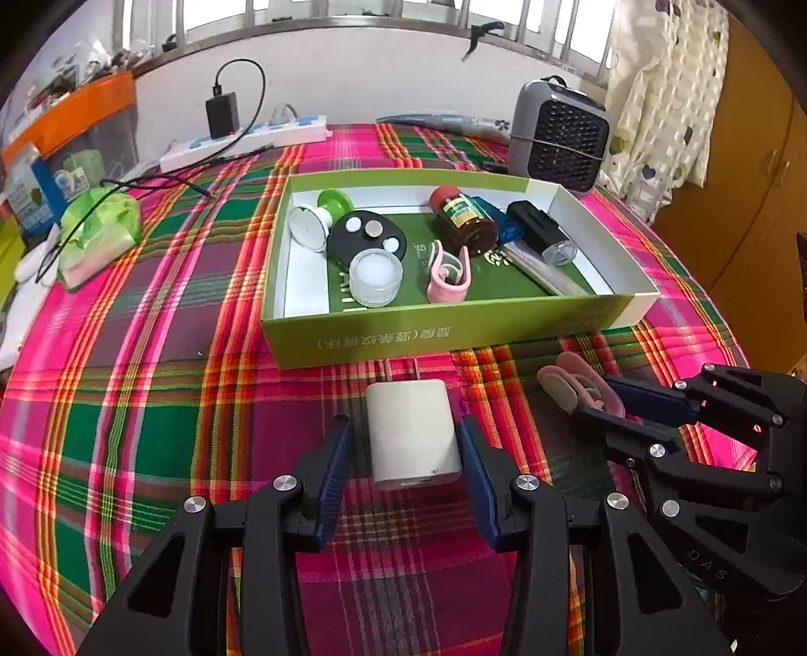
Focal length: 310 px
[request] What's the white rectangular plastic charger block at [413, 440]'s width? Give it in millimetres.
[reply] Just about 31mm.
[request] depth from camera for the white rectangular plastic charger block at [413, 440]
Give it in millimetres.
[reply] It's about 106mm away.
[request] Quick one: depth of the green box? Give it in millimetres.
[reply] Around 119mm.
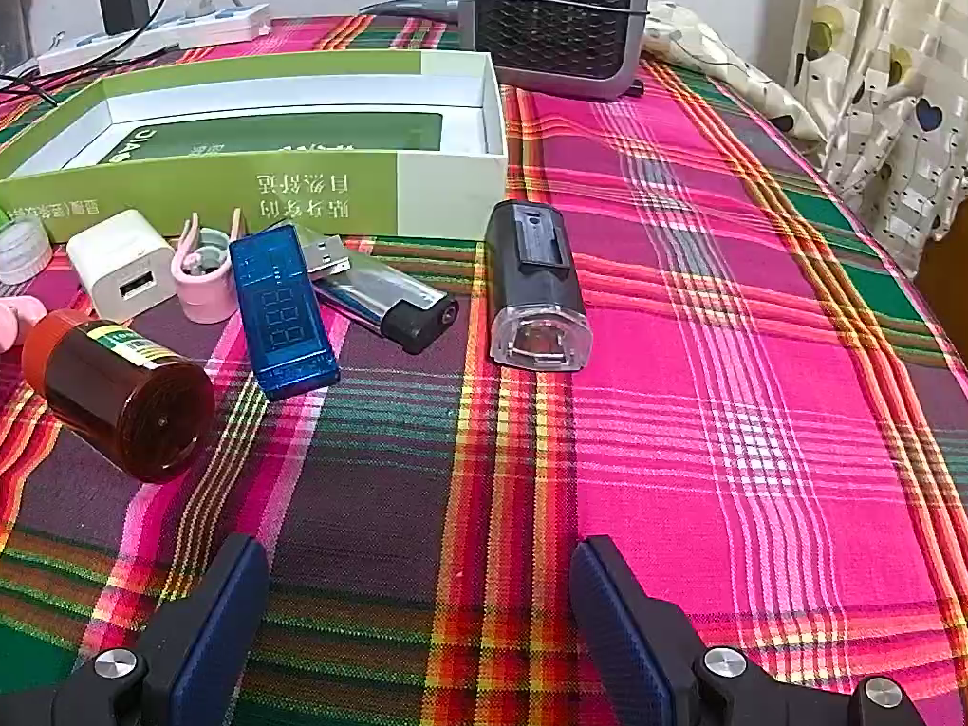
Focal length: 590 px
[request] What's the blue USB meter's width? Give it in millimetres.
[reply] Just about 21mm.
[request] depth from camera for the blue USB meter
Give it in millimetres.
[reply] It's about 147mm away.
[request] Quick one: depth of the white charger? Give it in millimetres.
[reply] Around 170mm.
